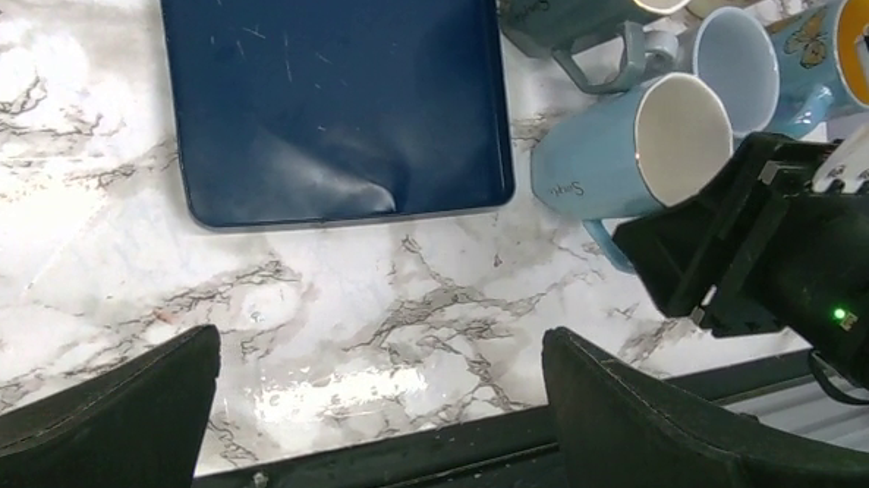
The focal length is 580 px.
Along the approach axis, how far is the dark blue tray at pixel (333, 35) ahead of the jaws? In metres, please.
0.258 m.
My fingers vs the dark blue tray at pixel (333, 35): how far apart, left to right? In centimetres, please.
Left: 3.7 cm.
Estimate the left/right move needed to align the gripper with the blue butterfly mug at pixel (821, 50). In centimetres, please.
Right: 29.8 cm.
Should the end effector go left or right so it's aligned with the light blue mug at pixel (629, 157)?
Right.
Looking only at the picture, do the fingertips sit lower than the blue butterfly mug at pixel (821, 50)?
Yes.
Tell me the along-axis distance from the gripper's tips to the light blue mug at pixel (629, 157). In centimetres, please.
17.3 cm.
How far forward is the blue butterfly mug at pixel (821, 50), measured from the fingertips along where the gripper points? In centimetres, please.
29.1 cm.
